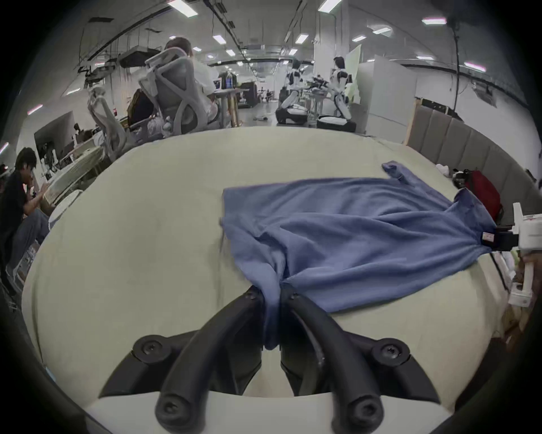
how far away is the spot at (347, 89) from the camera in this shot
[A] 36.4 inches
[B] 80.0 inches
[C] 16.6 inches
B
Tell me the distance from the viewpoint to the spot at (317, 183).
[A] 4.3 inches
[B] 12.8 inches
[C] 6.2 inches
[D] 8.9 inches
B
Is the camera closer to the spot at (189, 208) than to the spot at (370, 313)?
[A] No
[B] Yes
A
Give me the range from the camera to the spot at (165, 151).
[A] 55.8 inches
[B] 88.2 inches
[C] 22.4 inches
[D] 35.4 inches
C
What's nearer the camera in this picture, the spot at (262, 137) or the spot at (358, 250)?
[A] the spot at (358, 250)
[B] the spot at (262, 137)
A
